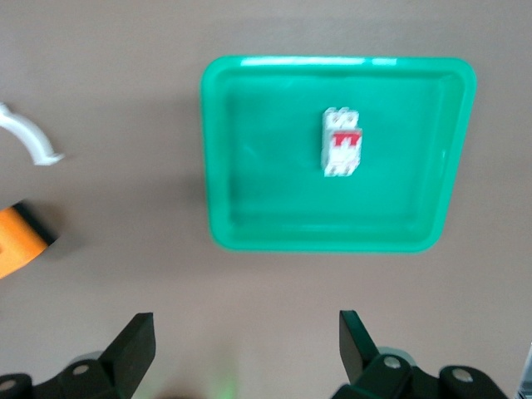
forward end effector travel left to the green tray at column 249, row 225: 324 mm
